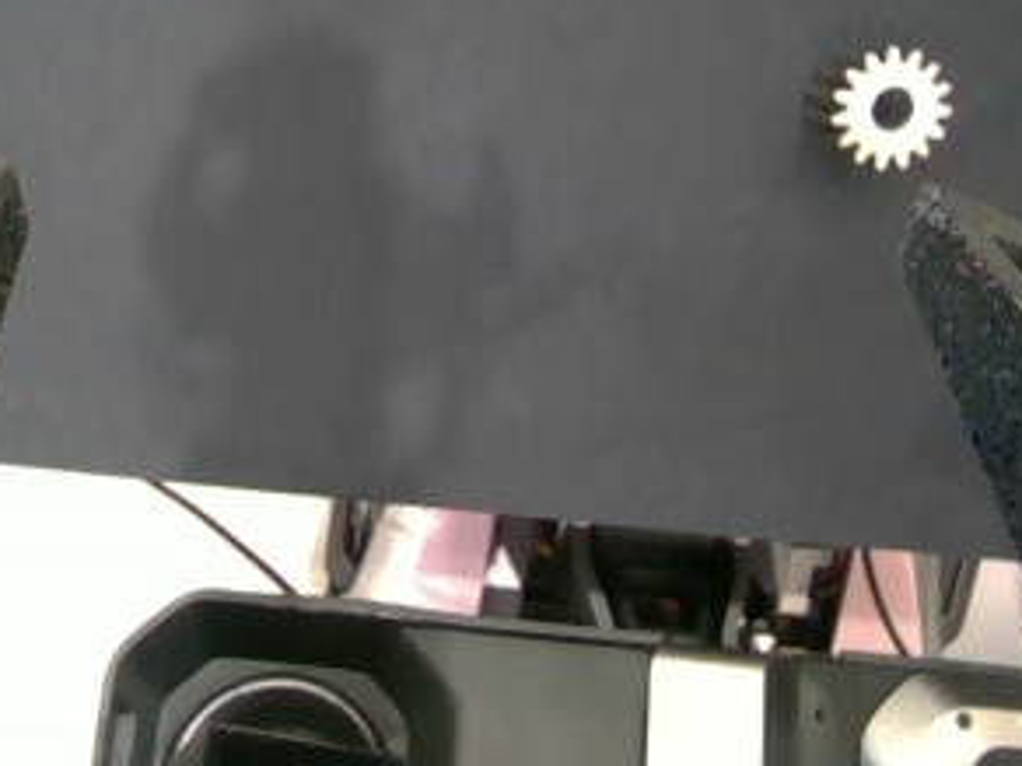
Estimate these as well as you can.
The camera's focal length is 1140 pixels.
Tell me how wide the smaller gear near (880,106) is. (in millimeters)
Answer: 40 millimeters
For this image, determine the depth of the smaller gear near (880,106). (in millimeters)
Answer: 399 millimeters
